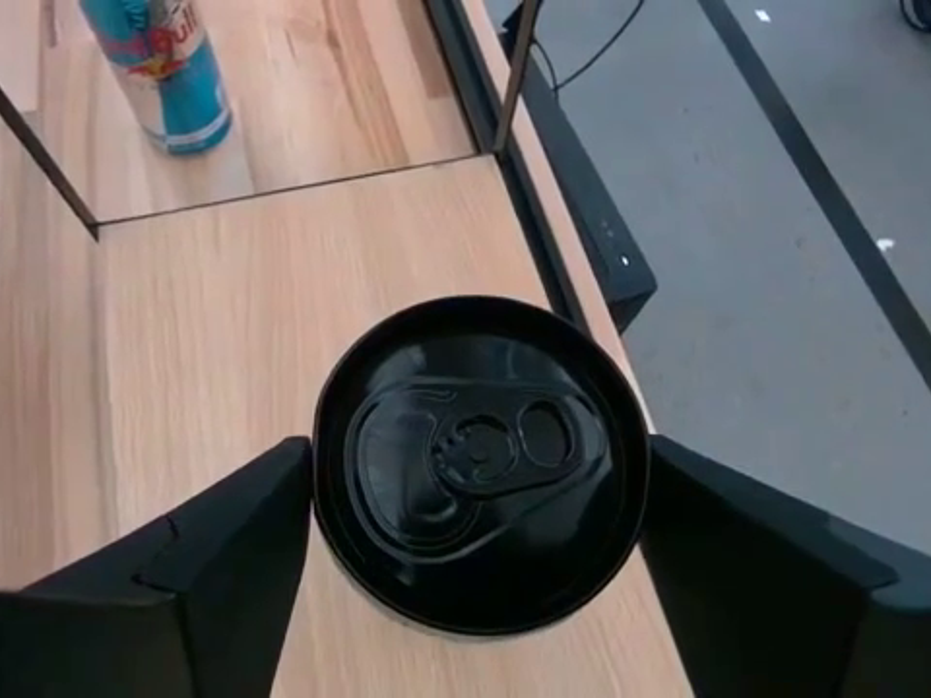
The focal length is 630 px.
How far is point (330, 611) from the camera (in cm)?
24.1
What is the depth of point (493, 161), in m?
0.325
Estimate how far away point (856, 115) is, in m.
1.540
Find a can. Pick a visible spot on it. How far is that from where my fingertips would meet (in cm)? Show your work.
Where the fingertips would meet: pixel (483, 460), depth ≈ 10.9 cm
Can: pixel (191, 94), depth ≈ 33.5 cm
Forward = object depth − fingertip depth = 33.5 − 10.9 = 22.6 cm
Right of the fingertips ≈ -13.4 cm
Down from the fingertips ≈ -15.7 cm
Total distance = √(forward² + right² + down²) = √(22.6² + (-13.4)² + (-15.7)²) = 30.6 cm
